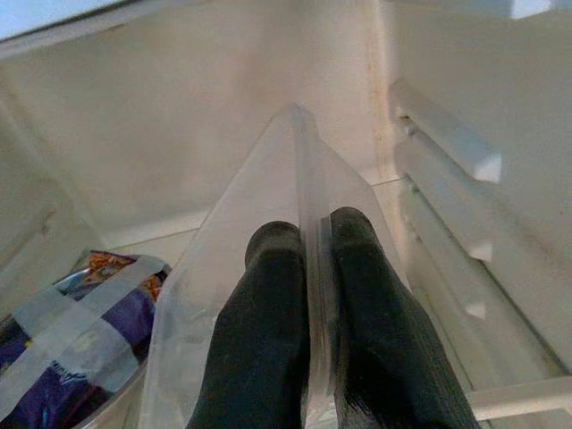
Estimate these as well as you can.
From the camera, how far is the spot at pixel (382,73)?
Answer: About 30.9 cm
what is distance of the spot at pixel (505,281) to the camera
Answer: About 19.2 cm
Say which is nearer to the lens: the spot at pixel (498,224) or the spot at pixel (23,281).
Answer: The spot at pixel (498,224)
How far from the camera would you say the spot at pixel (383,20) is?
Answer: About 28.3 cm
Please report the distance between the lens and the spot at pixel (425,229).
Answer: About 29.5 cm
So how far away from us is the spot at pixel (358,26) in this picture?
Answer: About 29.2 cm
How far apart, point to point, are the spot at pixel (498,224) and the spot at pixel (358,26)?
Answer: About 19.6 cm
